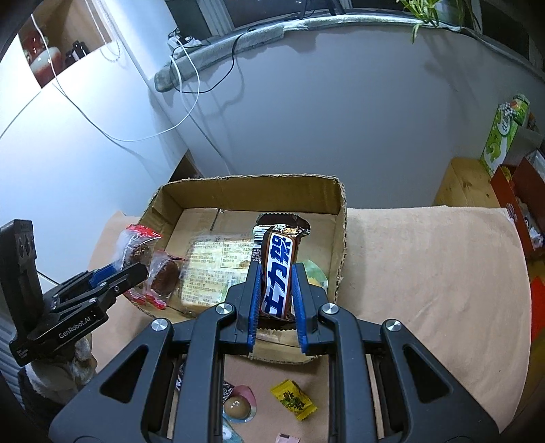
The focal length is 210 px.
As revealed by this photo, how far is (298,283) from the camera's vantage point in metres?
0.098

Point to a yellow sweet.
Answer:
(293,400)

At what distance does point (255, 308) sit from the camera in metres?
0.083

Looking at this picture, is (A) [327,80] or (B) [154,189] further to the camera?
(B) [154,189]

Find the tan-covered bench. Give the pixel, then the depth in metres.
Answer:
(426, 273), 0.174 metres

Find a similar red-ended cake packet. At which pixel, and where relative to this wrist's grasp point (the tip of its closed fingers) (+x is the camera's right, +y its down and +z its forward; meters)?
(164,274), offset (-0.132, 0.034, 0.089)

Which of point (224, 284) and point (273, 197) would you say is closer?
point (224, 284)

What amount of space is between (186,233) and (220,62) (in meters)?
0.459

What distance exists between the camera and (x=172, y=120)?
0.624 metres

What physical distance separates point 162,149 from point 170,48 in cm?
41.5

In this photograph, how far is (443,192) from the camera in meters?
0.606

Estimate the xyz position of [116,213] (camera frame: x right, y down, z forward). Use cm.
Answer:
(-41.0, -0.3, 43.6)

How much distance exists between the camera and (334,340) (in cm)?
6.2

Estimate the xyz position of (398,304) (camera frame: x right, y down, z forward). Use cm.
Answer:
(12.4, 9.0, 16.9)

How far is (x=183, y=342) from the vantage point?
62 millimetres

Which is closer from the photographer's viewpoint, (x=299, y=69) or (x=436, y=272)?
(x=436, y=272)

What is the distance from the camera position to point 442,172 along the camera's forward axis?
57.0 centimetres

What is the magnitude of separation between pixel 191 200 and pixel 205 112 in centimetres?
43.2

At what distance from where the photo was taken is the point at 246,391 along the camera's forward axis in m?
0.157

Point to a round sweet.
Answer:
(237,407)

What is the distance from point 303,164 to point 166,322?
68.6 cm

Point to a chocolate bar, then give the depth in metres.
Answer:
(279, 273), 0.119 metres
